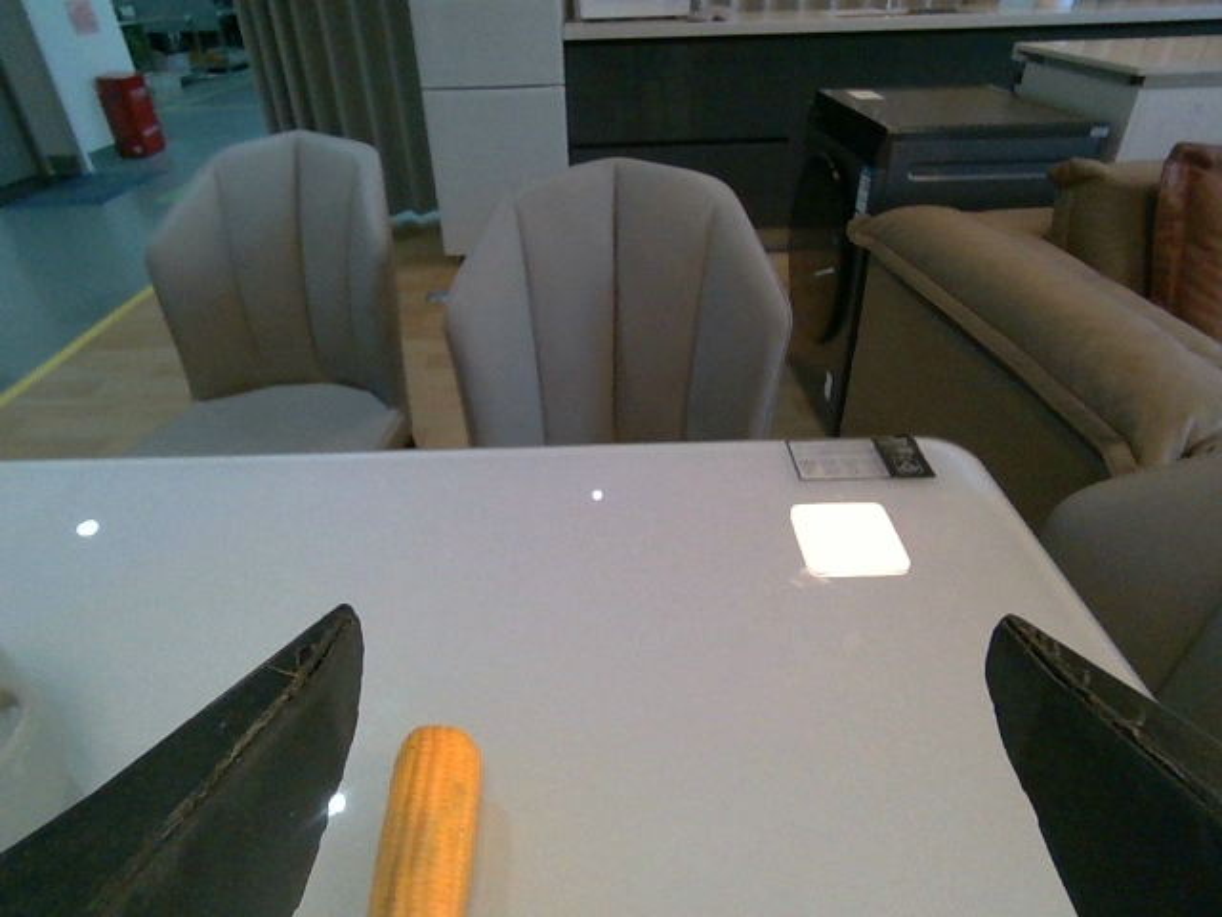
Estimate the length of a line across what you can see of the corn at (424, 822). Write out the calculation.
Actual size ≈ 4.6 cm
Edges: (385, 818), (474, 829)
Size in the image = √((474 − 385)² + (829 − 818)²) = 90 px
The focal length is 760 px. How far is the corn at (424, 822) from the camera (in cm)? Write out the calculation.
Depth = focal length × actual size / size in the image = 760 × 4.6 / 90 = 38.8 cm
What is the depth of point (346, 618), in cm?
9.6
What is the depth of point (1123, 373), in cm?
103.0
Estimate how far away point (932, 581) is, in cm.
64.4
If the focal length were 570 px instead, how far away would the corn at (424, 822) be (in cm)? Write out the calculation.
Depth = focal length × actual size / size in the image = 570 × 4.6 / 90 = 29.1 cm
